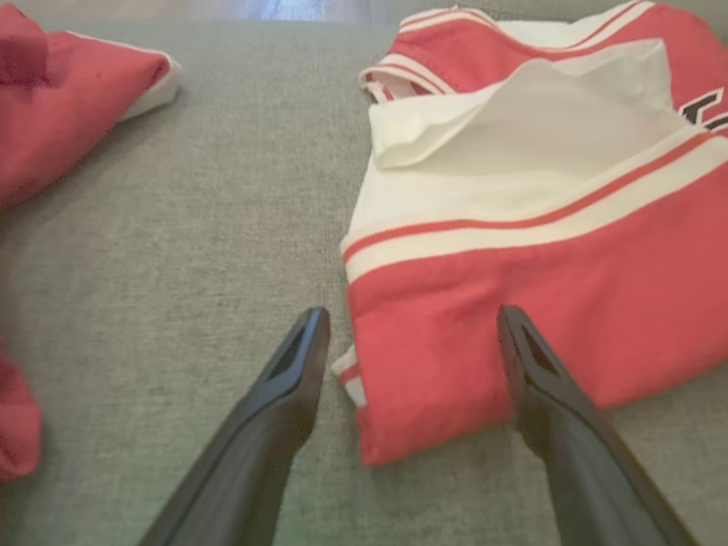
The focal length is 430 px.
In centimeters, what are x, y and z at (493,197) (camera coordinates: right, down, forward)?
(4.2, -2.5, 13.8)

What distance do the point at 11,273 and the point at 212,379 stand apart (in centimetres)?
7.3

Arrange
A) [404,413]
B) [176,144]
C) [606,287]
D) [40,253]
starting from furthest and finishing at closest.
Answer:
[176,144]
[40,253]
[606,287]
[404,413]

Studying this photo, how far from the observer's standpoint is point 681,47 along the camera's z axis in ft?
0.663

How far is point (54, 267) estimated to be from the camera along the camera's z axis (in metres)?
0.135

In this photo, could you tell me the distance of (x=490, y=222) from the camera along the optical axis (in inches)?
4.98

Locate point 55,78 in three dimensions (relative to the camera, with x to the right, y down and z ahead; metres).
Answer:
(-0.112, -0.071, 0.167)

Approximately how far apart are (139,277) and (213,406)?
49 mm

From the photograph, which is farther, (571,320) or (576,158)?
(576,158)

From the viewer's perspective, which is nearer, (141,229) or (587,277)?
(587,277)

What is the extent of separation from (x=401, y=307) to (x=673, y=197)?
0.319 feet

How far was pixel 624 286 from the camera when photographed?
115 millimetres

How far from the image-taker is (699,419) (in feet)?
0.338

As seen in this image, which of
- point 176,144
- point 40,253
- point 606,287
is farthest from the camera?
point 176,144

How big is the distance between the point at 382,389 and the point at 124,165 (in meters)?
0.131

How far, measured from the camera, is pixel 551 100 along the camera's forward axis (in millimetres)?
143

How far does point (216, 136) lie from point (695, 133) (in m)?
0.180

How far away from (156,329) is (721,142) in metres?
0.195

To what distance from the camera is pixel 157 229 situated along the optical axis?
14.5 centimetres

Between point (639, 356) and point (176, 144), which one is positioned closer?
point (639, 356)

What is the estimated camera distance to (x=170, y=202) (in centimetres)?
15.2

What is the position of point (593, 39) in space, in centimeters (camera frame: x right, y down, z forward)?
(13.3, -13.7, 23.7)

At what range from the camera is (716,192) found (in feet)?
0.423
